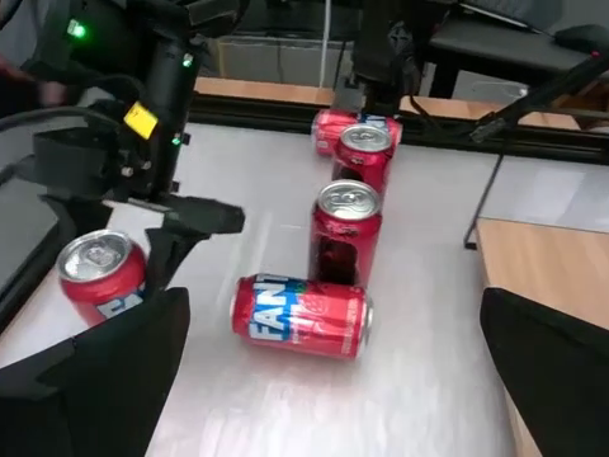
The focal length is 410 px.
Looking at this photo, what's the depth of point <434, 71>? (in m) Reply in plain English.
Answer:
Judging by eye, point <434, 71> is 0.888 metres from the camera.
Looking at this photo, what's the depth of point <236, 86>? (in m) Reply in plain English.
Answer:
Judging by eye, point <236, 86> is 0.764 metres from the camera.
Looking at this photo, what's the depth of point <131, 358>? (in m) Reply in plain English.
Answer:
Judging by eye, point <131, 358> is 0.076 metres from the camera.
